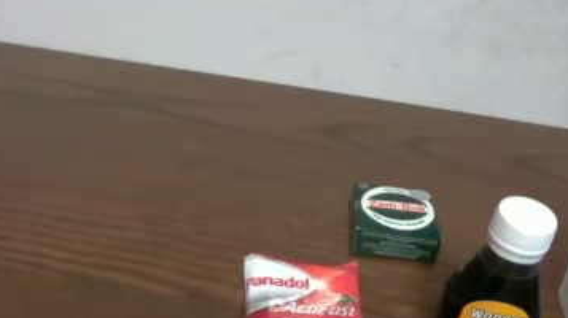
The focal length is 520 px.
**Question:** Ranking the objects by how close they appear to the image's bottom edge, closest first, does the white cap @ column 524, row 224 rank above the bottle @ column 487, row 315?
a: no b: yes
**Answer:** a

**Question:** Should the camera pan left to bring the small green box @ column 396, row 228 to the centre of the shot?
a: no b: yes
**Answer:** a

